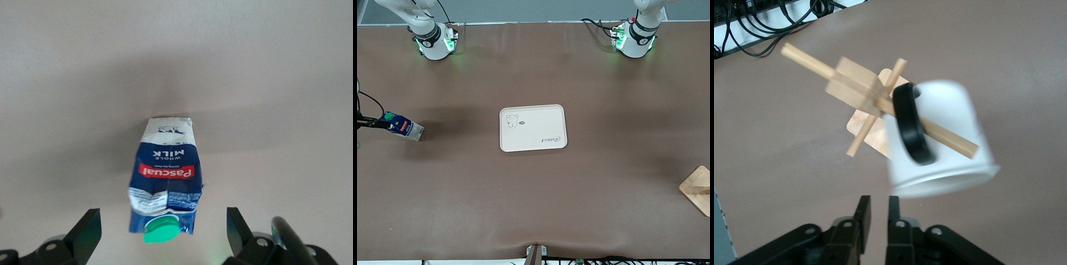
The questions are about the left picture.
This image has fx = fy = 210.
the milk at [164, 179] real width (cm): 6
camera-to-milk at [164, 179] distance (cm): 19
